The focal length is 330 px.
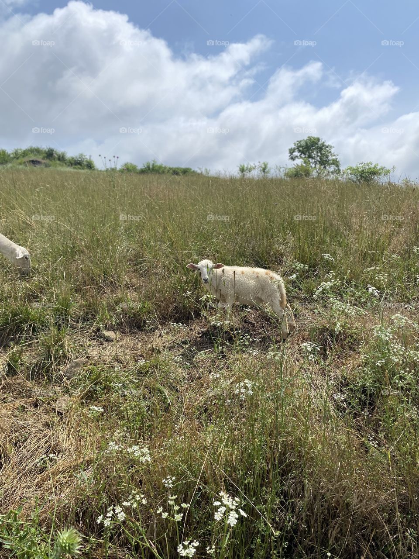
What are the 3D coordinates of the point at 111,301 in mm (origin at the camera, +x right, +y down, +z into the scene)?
(-1232, 273, 4180)

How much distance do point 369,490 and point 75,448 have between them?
1984mm

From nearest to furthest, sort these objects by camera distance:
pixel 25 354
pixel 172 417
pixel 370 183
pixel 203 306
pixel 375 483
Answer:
pixel 375 483
pixel 172 417
pixel 25 354
pixel 203 306
pixel 370 183

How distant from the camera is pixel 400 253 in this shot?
16.2 feet

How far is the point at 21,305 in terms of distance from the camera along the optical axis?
376 cm

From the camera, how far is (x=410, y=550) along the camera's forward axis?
1.91 metres

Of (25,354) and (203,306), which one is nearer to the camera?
(25,354)

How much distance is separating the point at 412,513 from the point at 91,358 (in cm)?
284

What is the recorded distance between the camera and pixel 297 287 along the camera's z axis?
4500mm

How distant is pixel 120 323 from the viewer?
13.2 feet

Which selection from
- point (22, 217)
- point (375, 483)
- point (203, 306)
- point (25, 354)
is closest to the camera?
point (375, 483)

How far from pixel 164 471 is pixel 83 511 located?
588 millimetres

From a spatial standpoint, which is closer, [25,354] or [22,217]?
[25,354]

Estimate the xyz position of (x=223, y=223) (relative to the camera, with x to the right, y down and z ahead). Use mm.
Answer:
(232, -938, 5578)

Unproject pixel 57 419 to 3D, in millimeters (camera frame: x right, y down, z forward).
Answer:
(-1249, 1145, 2719)

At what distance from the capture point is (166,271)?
450 centimetres

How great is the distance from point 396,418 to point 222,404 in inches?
48.6

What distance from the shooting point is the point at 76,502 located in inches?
81.7

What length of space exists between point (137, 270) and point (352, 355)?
10.2 ft

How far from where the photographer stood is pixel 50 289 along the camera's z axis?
4.12m

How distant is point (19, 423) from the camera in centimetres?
272

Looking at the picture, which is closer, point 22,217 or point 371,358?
point 371,358

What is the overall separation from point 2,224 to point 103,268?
8.71 feet
